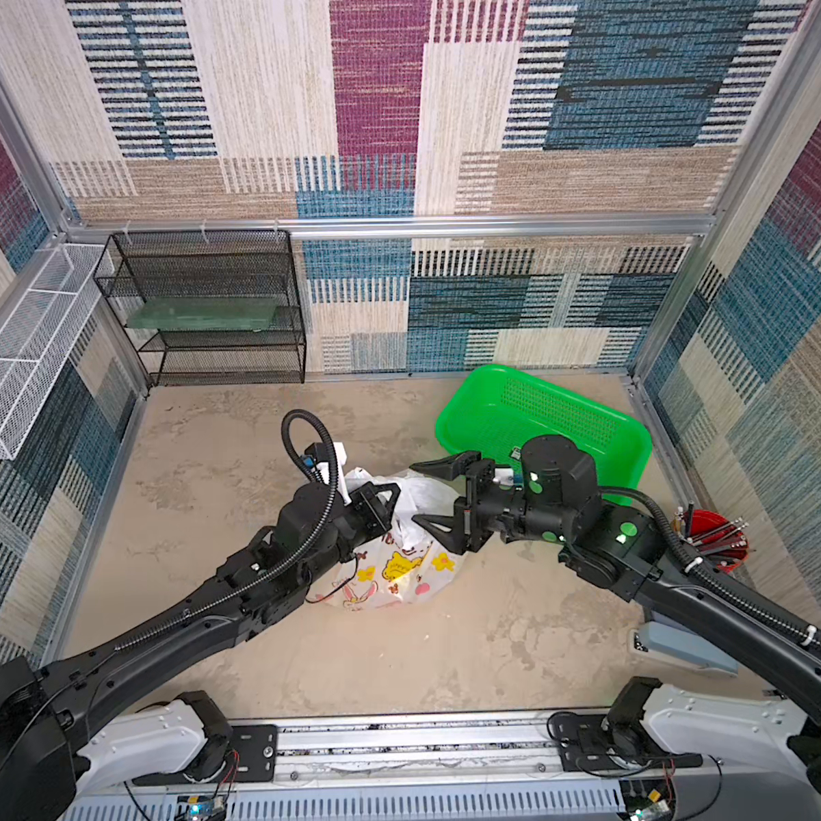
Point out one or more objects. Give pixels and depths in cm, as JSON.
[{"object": "black wire mesh shelf", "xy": [204, 306], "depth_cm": 109.1}, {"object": "green board on shelf", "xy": [180, 313], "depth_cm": 100.1}]
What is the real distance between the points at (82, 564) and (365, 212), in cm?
85.6
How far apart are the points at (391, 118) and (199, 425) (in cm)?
73.2
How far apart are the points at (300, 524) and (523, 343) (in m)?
0.85
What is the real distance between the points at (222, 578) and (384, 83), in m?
0.74
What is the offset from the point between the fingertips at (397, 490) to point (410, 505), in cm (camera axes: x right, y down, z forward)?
1.8, 2.0, -1.0
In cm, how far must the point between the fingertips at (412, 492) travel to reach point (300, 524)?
18.8
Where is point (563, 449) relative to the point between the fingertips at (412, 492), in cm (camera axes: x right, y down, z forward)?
14.2, -6.4, -15.0
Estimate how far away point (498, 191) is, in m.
0.93
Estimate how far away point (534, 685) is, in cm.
81.0
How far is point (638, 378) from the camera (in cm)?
126.0
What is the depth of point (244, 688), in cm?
81.3
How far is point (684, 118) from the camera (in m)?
0.84
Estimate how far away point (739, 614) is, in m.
0.45
